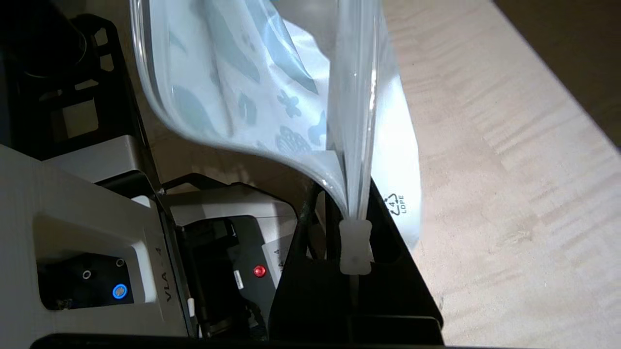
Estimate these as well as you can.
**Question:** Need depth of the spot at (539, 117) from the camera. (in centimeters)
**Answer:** About 23.5 cm.

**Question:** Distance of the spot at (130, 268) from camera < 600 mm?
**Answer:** yes

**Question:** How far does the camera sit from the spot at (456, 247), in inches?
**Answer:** The camera is 8.2 in from the spot at (456, 247).

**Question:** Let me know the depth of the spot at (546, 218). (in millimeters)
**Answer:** 211 mm.

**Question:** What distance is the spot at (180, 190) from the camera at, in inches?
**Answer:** Somewhere near 31.9 in.

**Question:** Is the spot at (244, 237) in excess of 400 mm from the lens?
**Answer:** yes

